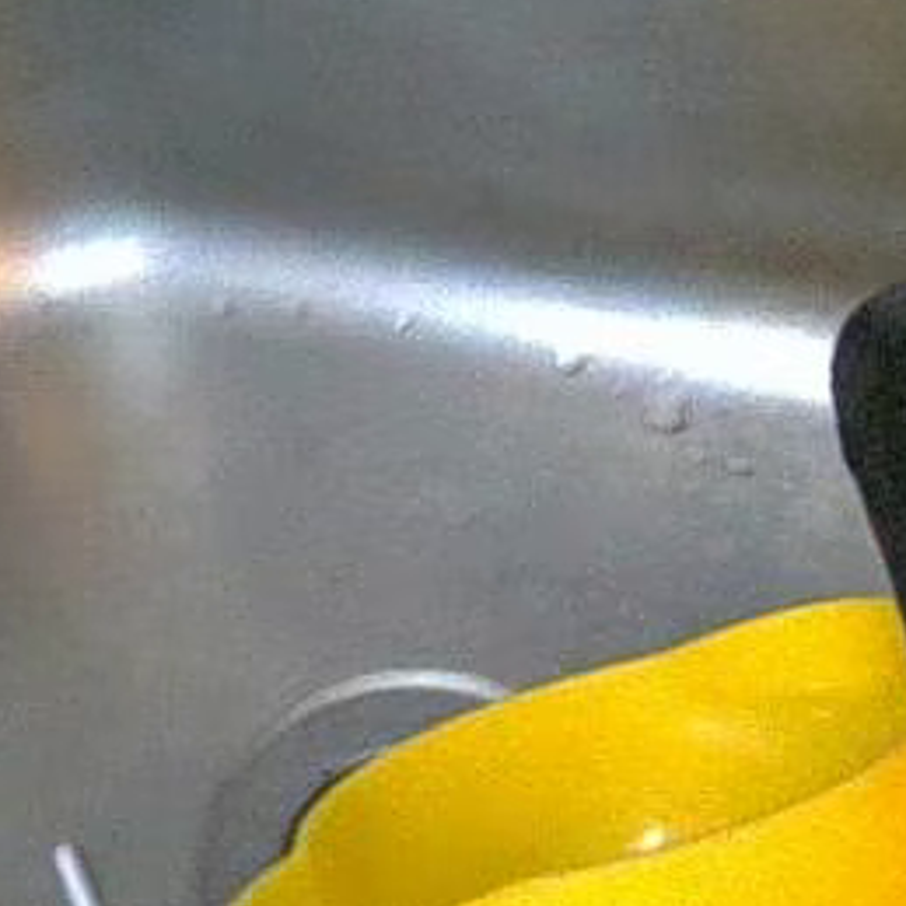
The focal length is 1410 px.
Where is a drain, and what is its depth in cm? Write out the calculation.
Location: (334, 729)
Edge pixels: (197, 863), (434, 672)
Span in the image = sqrt((434 - 197)^2 + (863 - 672)^2) = 304 px
True span ≈ 6.1 cm
Distance = focal length * true span / span in the image = 1410 * 6.1 / 304 = 28.3 cm
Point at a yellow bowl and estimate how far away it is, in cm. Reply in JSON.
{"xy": [683, 886], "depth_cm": 16.2}
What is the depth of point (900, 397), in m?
0.09
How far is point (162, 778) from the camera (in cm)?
28.9
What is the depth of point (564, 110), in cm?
30.2
